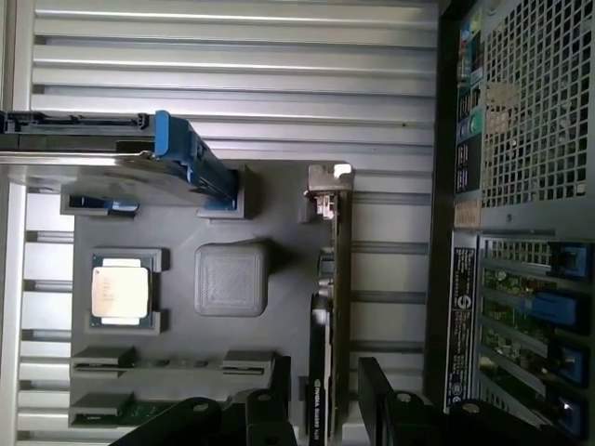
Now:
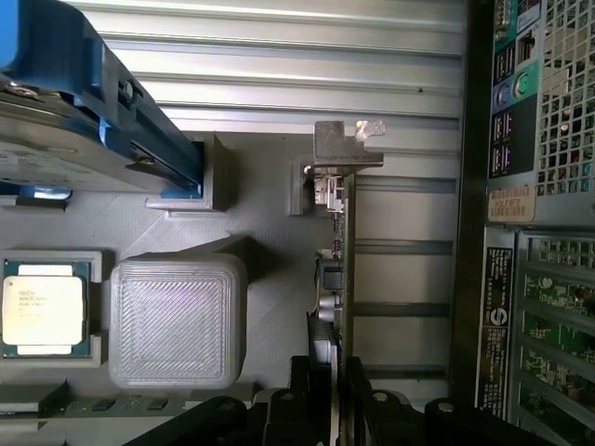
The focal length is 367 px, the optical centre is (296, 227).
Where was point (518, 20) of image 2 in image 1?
[471, 76]
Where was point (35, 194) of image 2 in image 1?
[113, 207]
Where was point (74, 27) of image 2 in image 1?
[185, 127]
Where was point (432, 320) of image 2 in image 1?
[412, 305]
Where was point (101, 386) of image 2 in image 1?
[159, 351]
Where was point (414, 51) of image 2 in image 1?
[398, 94]
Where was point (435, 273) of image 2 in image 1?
[416, 268]
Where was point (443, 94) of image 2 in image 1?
[422, 127]
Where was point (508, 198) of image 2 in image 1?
[465, 209]
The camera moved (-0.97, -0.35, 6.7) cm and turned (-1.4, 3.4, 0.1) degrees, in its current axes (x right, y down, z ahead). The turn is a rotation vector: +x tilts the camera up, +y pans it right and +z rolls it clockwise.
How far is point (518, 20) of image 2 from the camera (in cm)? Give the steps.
In image 1: (471, 76)
Lens distortion: small
With the camera's turn undone = (471, 76) rotated by (1.4, -3.4, -0.1) degrees = (446, 69)
Shift in x = 446 − 518 = -72 px
Pixels from centre = 446 − 296 = 150 px
Depth = (focal length × move right − pixels from centre × move ahead) / shift = (367 × (-0.97) − 150 × 6.7) / (-72) = (-355.99 − 1005) / (-72) = -1360.99 / (-72) = 18.9 cm
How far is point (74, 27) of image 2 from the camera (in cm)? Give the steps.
In image 1: (185, 127)
Lens distortion: small
With the camera's turn undone = (185, 127) rotated by (1.4, -3.4, -0.1) degrees = (160, 115)
Shift in y = 115 − 27 = 88 px
Pixels from centre = 115 − 227 = -112 px
Depth = (focal length × move down − pixels from centre × move ahead) / shift = (367 × (-0.35) − (-112) × 6.7) / 88 = (-128.45 − (-750.4)) / 88 = 621.95 / 88 = 7.1 cm
